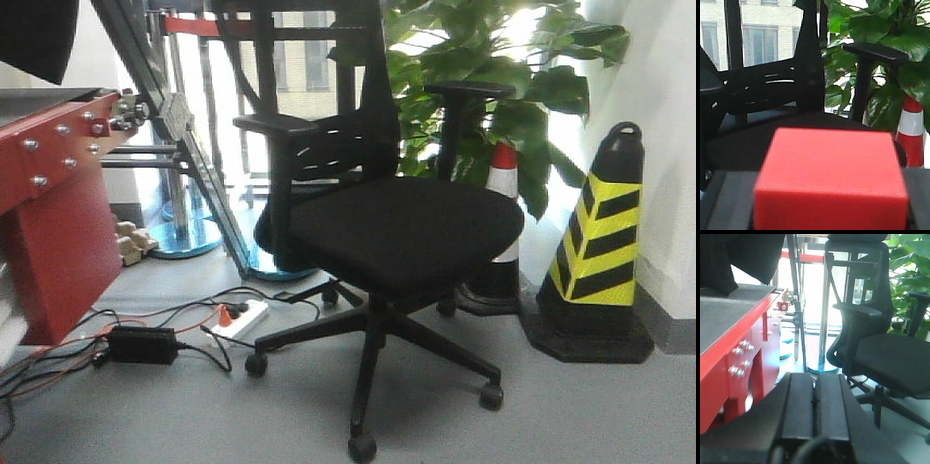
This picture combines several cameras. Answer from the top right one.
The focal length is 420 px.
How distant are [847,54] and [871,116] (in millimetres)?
251

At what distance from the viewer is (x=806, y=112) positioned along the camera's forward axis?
1.432m

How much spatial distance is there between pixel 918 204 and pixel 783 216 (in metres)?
0.027

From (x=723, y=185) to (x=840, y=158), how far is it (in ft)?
0.085

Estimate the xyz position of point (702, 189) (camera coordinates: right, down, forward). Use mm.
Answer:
(-300, 197, 1164)

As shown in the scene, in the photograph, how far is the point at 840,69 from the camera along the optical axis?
1.462 metres

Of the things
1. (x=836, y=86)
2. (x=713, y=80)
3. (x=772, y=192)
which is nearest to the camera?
(x=772, y=192)

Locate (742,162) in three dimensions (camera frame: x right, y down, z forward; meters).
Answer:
(-0.185, 0.121, 1.105)

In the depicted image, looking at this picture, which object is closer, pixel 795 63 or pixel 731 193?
pixel 731 193

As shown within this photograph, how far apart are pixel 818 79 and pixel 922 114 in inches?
15.79

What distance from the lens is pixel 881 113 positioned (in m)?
1.559

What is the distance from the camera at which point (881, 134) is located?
4.18 inches

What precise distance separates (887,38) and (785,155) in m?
1.341

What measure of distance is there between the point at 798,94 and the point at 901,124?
402mm

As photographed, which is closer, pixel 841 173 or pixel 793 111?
pixel 841 173

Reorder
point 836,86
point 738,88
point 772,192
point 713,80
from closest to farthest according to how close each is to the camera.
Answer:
point 772,192 → point 713,80 → point 738,88 → point 836,86

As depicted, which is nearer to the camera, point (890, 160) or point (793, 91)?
point (890, 160)

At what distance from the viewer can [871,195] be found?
0.082 m

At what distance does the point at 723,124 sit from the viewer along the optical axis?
51.51 inches

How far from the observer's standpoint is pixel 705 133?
108.2 cm

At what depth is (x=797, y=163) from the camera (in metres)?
0.090

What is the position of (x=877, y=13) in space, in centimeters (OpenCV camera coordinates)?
(20.3, -33.1, 135.6)

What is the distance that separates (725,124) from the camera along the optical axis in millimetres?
1315
